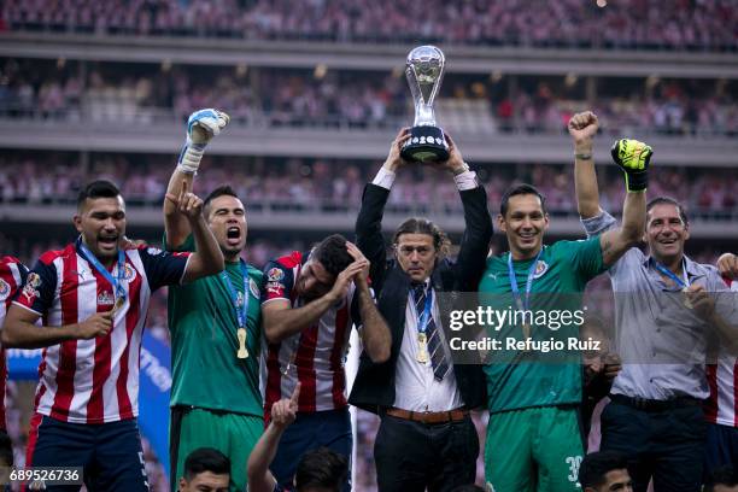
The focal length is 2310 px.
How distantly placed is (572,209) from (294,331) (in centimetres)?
5819

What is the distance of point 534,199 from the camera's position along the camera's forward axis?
508 inches

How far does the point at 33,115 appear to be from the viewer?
2849 inches

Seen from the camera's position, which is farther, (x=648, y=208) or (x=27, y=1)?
(x=27, y=1)

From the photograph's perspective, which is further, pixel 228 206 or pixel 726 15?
pixel 726 15

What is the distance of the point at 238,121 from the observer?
242 feet

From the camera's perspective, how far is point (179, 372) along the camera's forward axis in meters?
12.7

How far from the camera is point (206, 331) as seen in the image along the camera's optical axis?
12680 mm

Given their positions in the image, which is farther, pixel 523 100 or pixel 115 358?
pixel 523 100

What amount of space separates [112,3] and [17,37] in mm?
3998

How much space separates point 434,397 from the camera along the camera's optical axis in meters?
12.6

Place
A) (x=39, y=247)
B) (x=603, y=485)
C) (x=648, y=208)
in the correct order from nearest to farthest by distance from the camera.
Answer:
(x=603, y=485)
(x=648, y=208)
(x=39, y=247)

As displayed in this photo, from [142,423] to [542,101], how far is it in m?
58.8

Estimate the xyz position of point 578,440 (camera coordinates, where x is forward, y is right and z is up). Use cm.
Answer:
(1217, 110, -102)

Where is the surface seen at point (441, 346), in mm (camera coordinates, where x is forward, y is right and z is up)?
(12828, 404, -558)

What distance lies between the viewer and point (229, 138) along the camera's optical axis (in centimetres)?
7256

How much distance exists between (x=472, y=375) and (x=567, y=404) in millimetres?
638

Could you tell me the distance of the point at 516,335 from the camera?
12.5 meters

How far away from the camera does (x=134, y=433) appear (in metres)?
12.2

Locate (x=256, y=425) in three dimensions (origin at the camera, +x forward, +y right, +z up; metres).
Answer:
(12.62, -0.61, -0.98)

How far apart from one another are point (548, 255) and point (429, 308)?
0.73m

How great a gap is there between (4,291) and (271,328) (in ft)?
5.55

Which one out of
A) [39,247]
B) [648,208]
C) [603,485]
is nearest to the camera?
[603,485]
